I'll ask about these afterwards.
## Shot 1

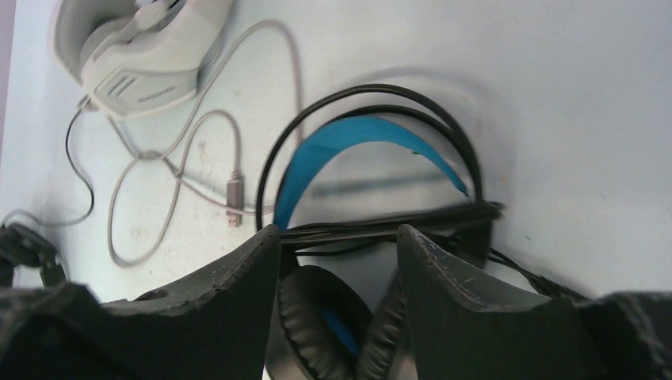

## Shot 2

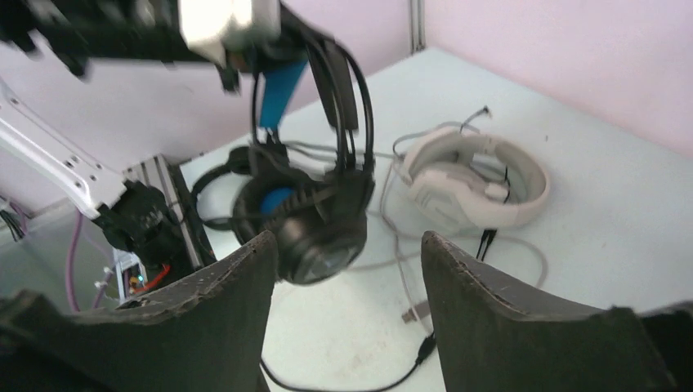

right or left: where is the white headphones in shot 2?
Right.
